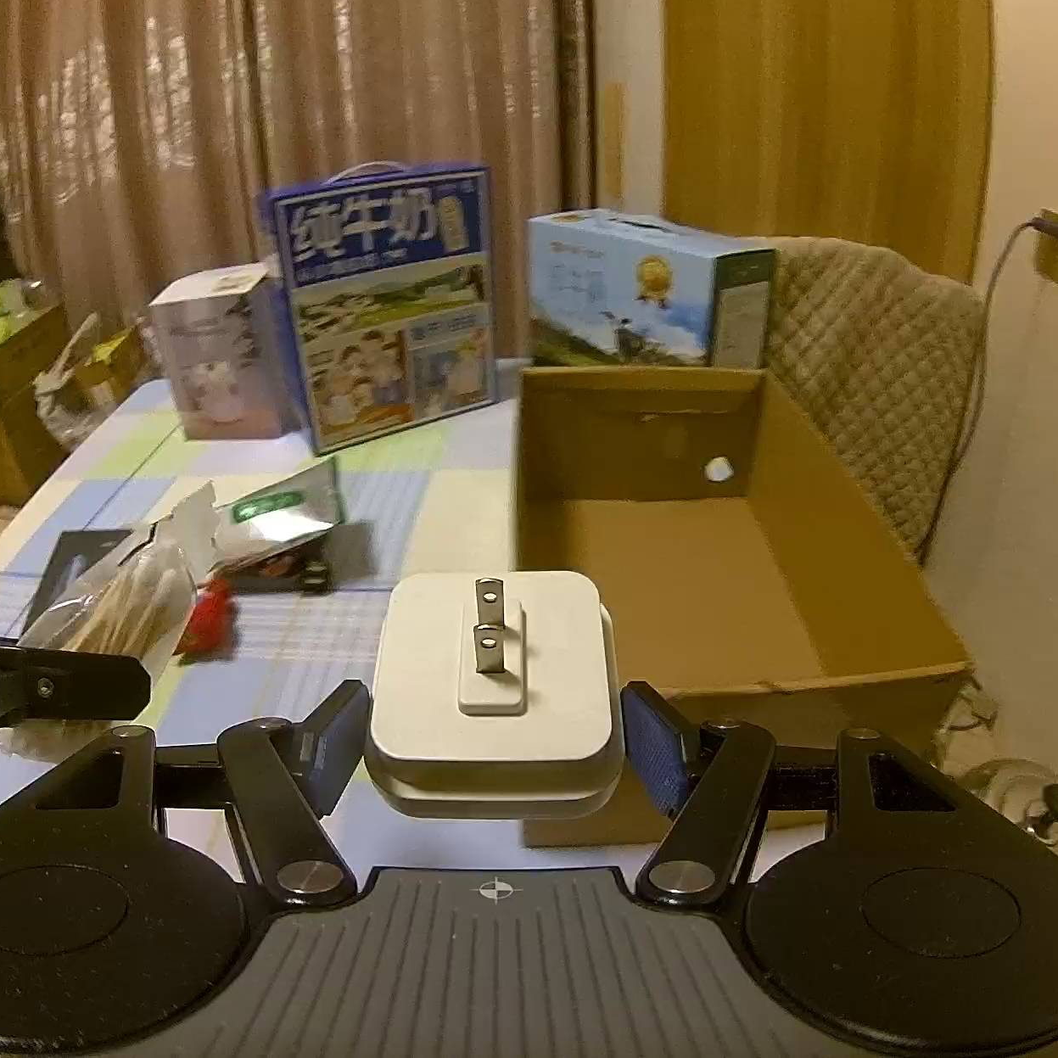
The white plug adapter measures 51 mm across.
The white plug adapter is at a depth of 123 mm.
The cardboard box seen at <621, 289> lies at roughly 635 mm from the camera.
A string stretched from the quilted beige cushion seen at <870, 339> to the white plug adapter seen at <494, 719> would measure 843 mm.
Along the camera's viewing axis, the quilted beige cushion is 719 mm out.
